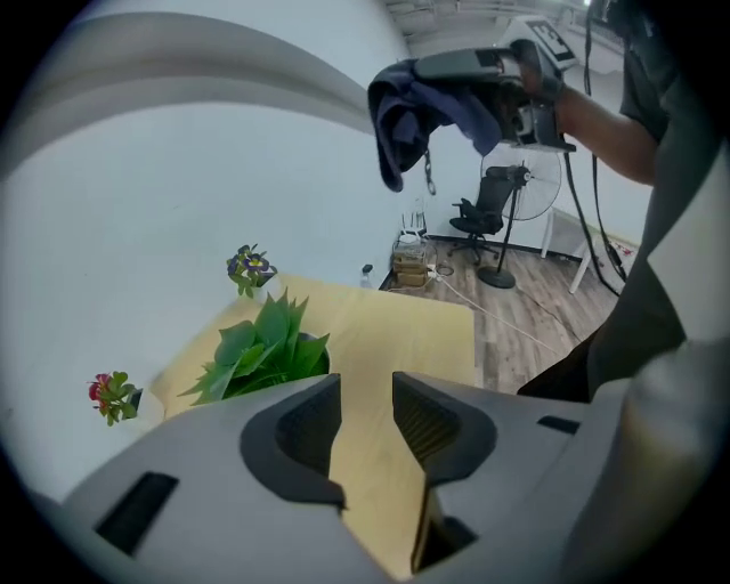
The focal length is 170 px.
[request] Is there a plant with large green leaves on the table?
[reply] Yes, a plant with large green leaves is on the table.
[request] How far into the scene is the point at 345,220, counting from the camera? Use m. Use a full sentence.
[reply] The picture puts the point at 345,220 at a depth of 0.92 metres.
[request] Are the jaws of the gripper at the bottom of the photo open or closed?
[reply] The gripper's jaws are open.
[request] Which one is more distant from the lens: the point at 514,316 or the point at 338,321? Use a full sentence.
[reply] For the point at 514,316 versus the point at 338,321, the deeper object is the point at 514,316.
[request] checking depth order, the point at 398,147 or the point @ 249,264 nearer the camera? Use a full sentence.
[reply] The nearer to the camera, of the point at 398,147 and the point @ 249,264, is the point at 398,147.
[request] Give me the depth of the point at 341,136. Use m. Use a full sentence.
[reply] In this image, the depth of the point at 341,136 is roughly 0.74 metres.
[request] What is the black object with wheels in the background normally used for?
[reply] Sitting on
